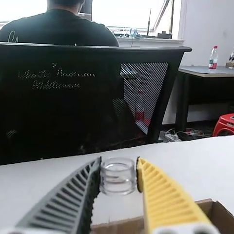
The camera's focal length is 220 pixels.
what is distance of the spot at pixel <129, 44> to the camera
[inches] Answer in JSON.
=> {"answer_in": 79.6}
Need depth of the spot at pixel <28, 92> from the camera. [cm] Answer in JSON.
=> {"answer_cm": 47.0}
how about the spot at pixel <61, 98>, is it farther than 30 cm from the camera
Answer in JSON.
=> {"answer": true}
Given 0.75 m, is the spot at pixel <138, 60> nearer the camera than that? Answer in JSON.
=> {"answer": true}
